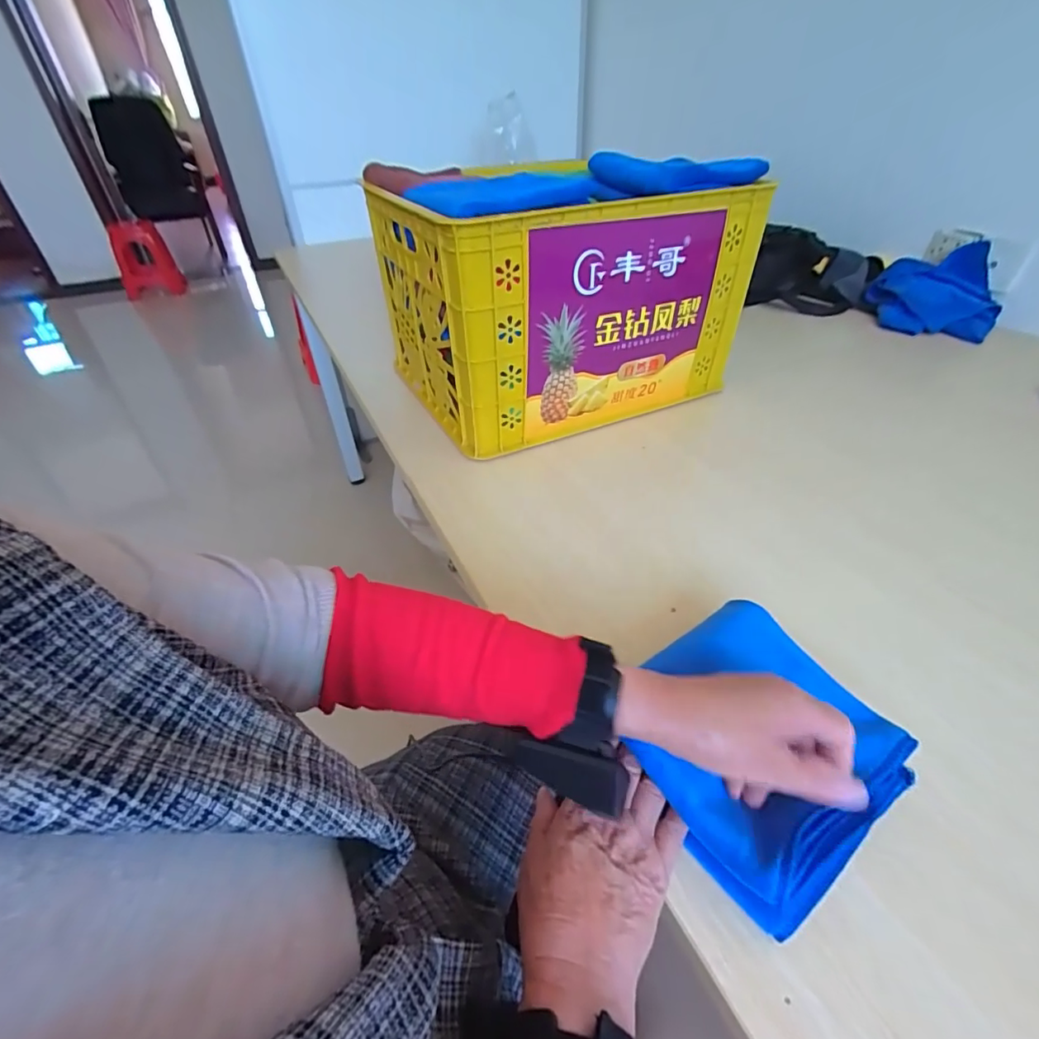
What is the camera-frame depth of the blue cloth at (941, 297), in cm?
108.8
